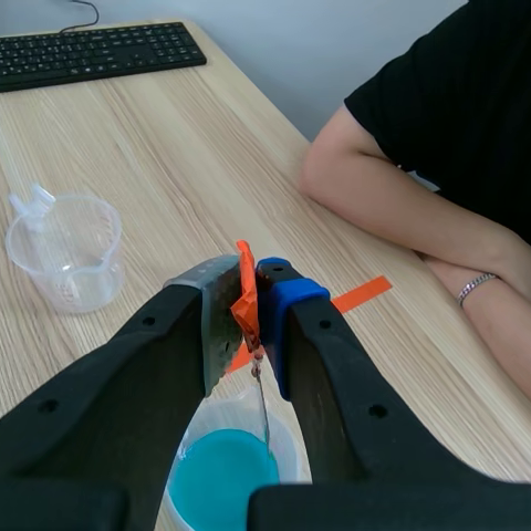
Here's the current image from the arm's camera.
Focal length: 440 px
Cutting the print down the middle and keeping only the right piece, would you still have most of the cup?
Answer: no
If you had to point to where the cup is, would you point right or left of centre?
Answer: left
